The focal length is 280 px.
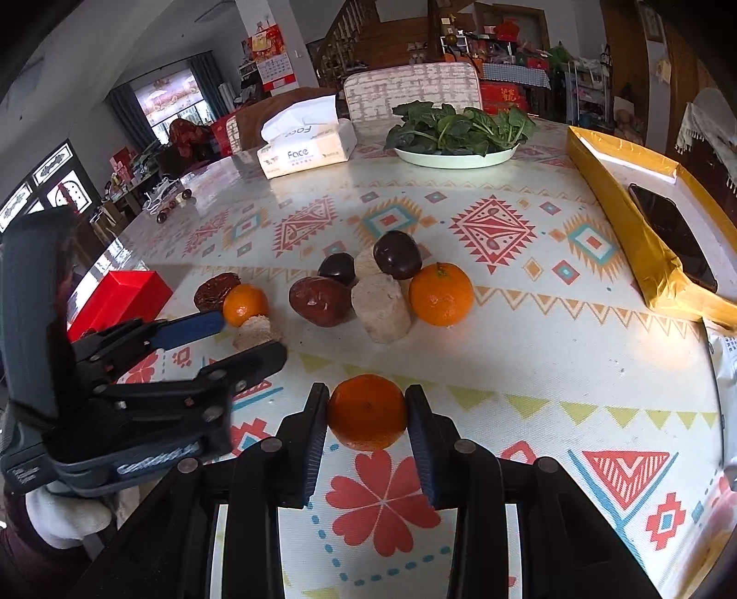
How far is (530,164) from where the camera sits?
0.27 metres

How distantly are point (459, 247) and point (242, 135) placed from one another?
1027 millimetres

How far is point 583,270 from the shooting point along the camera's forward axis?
0.16m

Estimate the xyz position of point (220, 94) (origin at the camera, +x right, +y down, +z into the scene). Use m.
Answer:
(-3.345, -5.239, 4.410)

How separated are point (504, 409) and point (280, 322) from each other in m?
0.15

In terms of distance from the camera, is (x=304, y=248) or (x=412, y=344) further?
(x=304, y=248)

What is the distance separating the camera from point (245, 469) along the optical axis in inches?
2.41

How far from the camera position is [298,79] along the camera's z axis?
70.69 inches

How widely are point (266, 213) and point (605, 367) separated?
36.6 centimetres

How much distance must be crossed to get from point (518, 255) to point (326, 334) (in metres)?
0.15

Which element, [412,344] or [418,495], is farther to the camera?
[412,344]

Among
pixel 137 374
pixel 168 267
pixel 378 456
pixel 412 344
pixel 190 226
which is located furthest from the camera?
pixel 190 226

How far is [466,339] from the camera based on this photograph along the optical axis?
152mm

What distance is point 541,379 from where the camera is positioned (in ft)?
0.41

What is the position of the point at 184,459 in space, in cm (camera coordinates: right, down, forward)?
(-5.2, 4.1, 6.2)

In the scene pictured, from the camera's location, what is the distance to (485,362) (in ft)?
0.46

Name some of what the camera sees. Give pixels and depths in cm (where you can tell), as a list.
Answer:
- small orange (367, 411): 10.3 cm
- phone (673, 235)

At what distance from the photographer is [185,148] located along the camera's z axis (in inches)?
99.27
